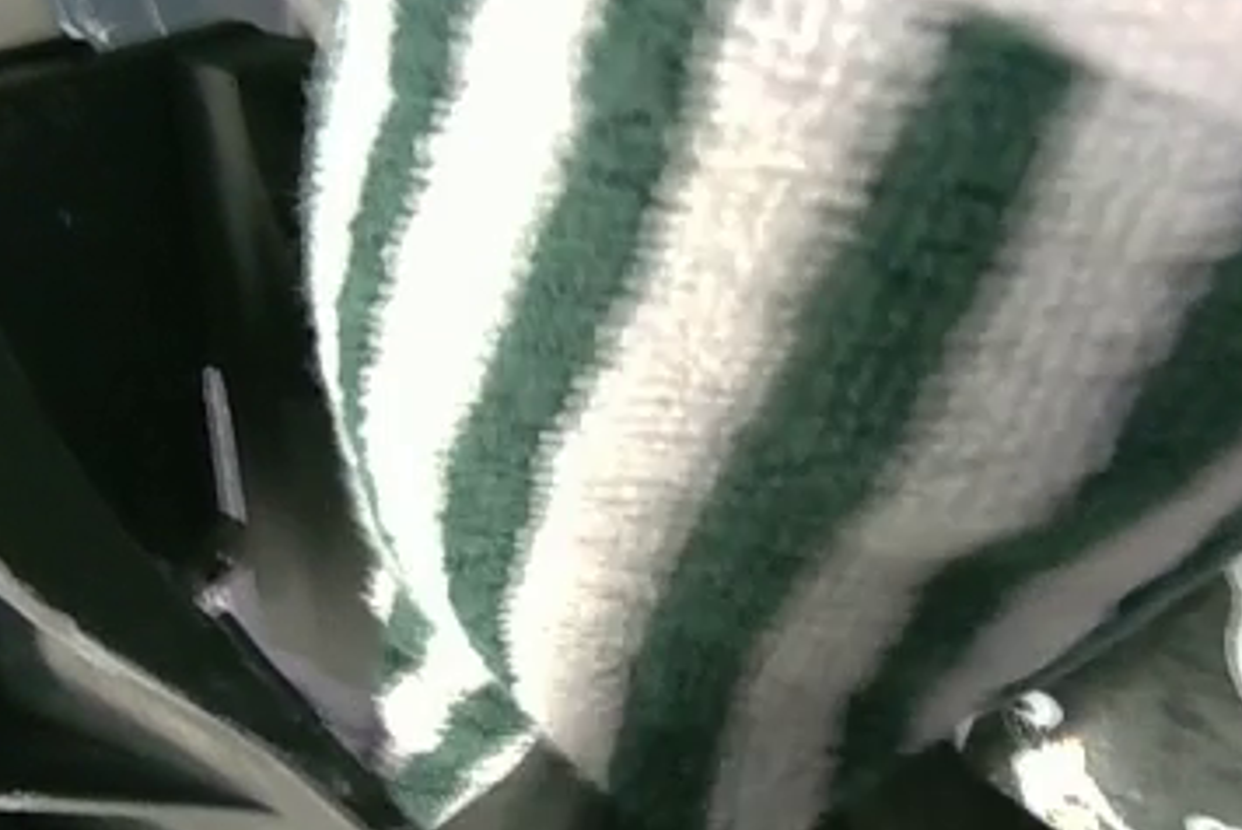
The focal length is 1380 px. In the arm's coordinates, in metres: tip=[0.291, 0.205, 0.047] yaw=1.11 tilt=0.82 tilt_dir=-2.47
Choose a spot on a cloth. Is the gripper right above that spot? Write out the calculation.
Cloth: at (820, 362)
Where the gripper would land: (964, 550)
Gap right in the picture ≈ 0.034 m (measured parallel to the ground, though from here the point appears left of the landing spot)
Gap up in the picture ≈ 0.060 m
Picture right, in the arm's axes = (cos(yaw), sin(yaw)) = (cos(1.11), sin(1.11)) = (0.445, 0.896)
Picture up, in the arm's axes = (-sin(yaw), cos(yaw)) = (-0.896, 0.445)
Move = gap right × picture right + gap up × picture up = 0.034 × (0.445, 0.896) + 0.060 × (-0.896, 0.445) = (-0.039, 0.057) m
Target = tip + move = (0.291, 0.205) + (-0.039, 0.057) = (0.252, 0.262) m
Length of the move = √((-0.039)² + 0.057²) = 0.069 m
Lined up (within 0.02 m)? 0.069 ≥ 0.02, so no
